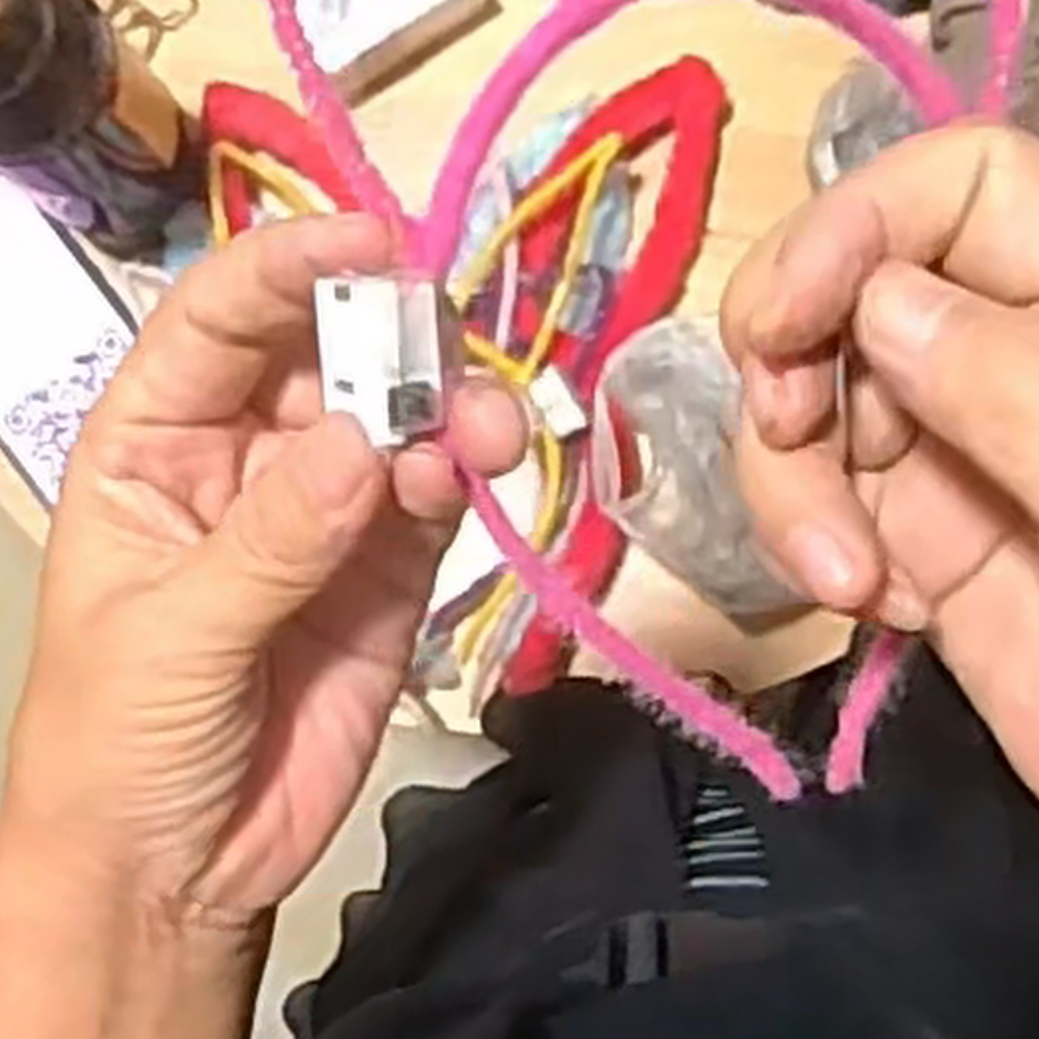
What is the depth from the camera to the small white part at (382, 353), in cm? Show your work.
Edge pixels: (383, 276), (383, 453)
Actual size across the line of sight: about 2.8 cm
Apparent size = 453 - 276 = 177 px
Focal length: about 1590 px
Distance from the camera = focal length * actual size / apparent size = 1590 * 2.8 / 177 = 25.2 cm
